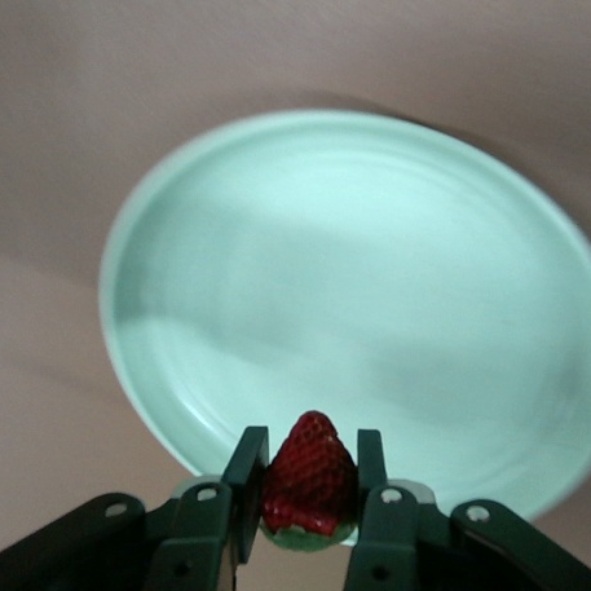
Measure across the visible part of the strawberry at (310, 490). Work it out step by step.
Actual span: about 3.8 cm
Edges: (310, 411), (310, 550)
Apparent span = 550 - 411 = 139 px
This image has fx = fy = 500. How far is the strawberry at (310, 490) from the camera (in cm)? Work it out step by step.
Distance from the camera = focal length * actual span / apparent span = 500 * 3.8 / 139 = 13.7 cm
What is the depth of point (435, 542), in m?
0.11
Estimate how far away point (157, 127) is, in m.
0.19
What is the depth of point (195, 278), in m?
0.21
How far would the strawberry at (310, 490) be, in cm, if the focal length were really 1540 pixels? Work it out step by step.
Distance from the camera = focal length * actual span / apparent span = 1540 * 3.8 / 139 = 42.1 cm
